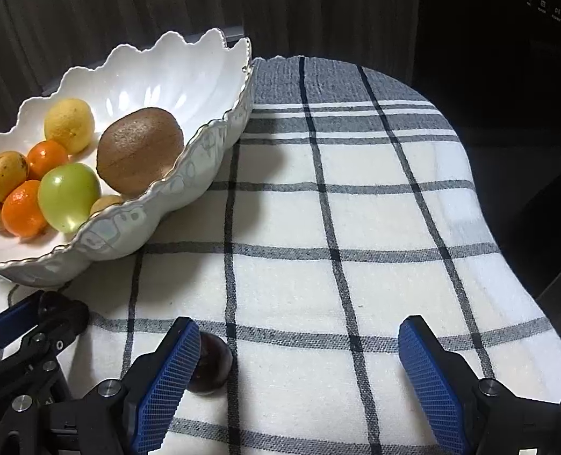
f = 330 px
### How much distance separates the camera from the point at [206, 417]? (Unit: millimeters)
131 millimeters

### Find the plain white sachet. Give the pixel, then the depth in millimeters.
There isn't a plain white sachet in this view.

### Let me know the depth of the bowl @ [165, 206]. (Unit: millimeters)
162 millimeters

